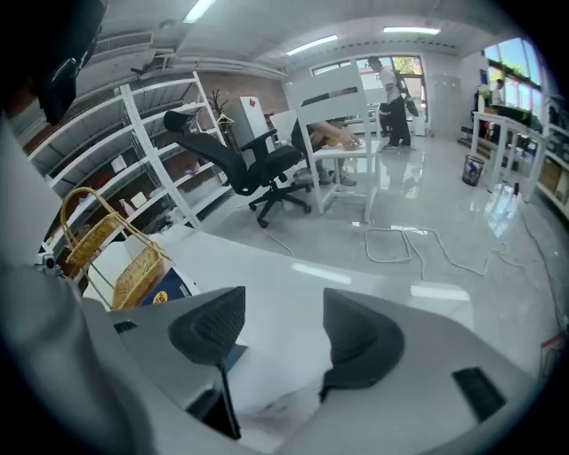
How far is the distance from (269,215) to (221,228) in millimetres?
548

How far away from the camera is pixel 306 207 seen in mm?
1015

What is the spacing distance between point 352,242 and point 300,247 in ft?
1.006

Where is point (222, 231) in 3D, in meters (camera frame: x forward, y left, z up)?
(1.277, 0.617, -0.082)

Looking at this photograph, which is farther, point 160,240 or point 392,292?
point 160,240

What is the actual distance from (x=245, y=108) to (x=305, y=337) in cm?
296.7

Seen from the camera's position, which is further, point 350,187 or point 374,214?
point 350,187

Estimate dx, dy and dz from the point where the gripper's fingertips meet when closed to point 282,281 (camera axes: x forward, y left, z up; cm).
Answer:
(9.0, -0.4, -3.6)

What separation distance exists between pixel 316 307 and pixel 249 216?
1260 millimetres

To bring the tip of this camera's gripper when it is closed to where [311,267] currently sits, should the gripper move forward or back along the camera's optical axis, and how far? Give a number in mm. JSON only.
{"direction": "forward", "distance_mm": 93}

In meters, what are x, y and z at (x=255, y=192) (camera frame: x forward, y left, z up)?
(1.823, 0.400, 0.430)

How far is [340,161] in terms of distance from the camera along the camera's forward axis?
1134 mm

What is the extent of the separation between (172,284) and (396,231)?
99.6cm

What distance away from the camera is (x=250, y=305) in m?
0.181

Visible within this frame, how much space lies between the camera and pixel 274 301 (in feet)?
0.575

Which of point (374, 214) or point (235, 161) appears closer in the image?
point (374, 214)

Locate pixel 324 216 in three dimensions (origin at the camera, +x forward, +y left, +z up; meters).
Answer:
(0.960, -0.289, 0.051)

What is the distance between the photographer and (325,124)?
2.287ft

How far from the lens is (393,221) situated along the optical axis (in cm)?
71.2

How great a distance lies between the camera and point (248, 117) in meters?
2.052

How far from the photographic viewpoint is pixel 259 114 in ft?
7.305

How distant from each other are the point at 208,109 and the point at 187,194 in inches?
52.87

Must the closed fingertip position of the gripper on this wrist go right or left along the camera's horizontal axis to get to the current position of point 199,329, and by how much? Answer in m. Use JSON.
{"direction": "left", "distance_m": 0.033}

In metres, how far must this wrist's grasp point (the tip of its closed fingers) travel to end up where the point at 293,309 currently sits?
0.081

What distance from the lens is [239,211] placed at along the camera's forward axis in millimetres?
1498

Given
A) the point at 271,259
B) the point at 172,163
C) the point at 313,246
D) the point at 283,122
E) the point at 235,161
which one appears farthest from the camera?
the point at 172,163

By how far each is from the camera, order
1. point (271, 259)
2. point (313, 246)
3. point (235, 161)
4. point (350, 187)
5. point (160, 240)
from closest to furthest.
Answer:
1. point (271, 259)
2. point (160, 240)
3. point (313, 246)
4. point (235, 161)
5. point (350, 187)
